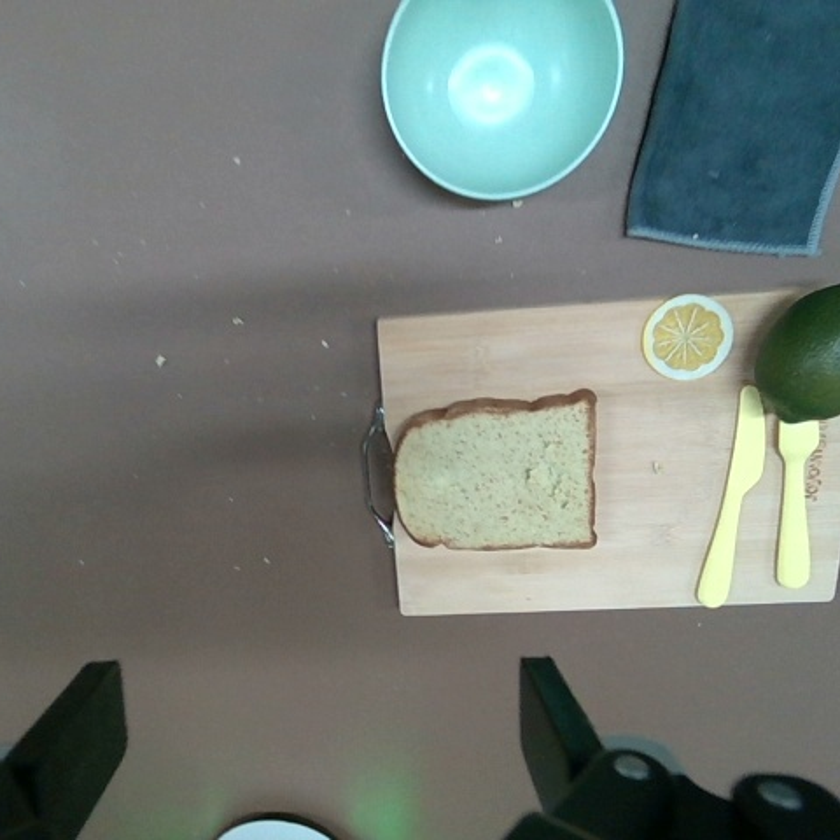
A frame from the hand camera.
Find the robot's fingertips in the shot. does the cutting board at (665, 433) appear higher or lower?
higher
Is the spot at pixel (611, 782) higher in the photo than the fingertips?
no
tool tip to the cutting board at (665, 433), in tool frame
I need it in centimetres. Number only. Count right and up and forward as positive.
+22.3, +1.6, +31.1
